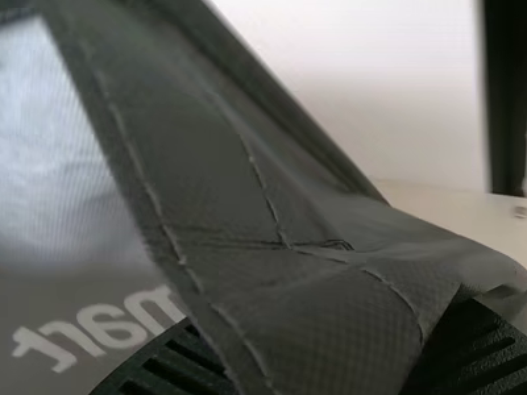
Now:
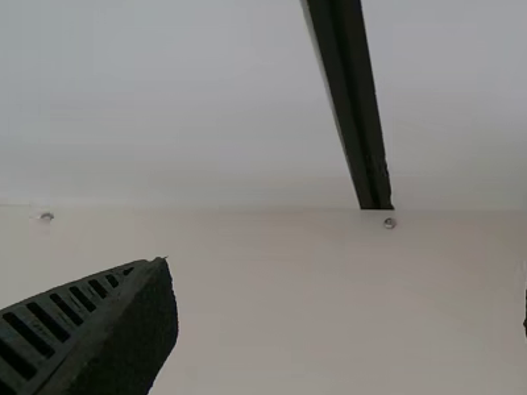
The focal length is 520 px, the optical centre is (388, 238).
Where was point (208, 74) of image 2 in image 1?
[346, 12]
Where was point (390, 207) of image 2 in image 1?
[521, 193]
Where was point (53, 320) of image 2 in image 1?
on the gripper
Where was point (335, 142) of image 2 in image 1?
[475, 108]
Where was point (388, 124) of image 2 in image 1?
out of view
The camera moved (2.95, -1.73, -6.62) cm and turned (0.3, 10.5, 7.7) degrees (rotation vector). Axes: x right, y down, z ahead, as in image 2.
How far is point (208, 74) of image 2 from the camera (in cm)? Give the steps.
Match in image 1: (346, 12)
Lens distortion: small
Without the rotation = (346, 12) rotated by (-0.3, -10.5, -7.7) degrees = (217, 21)
Shift in y = 21 − 74 = -53 px
Pixels from centre = 21 − 238 = -217 px
Depth = (focal length × move down − pixels from centre × move ahead) / shift = (520 × (-1.73) − (-217) × (-6.62)) / (-53) = (-899.6 − 1436.54) / (-53) = -2336.14 / (-53) = 44.1 cm
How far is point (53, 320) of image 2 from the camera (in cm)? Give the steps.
Match in image 1: it moves with the camera, so can't triangulate
Depth by eye ≈ 8.7 cm
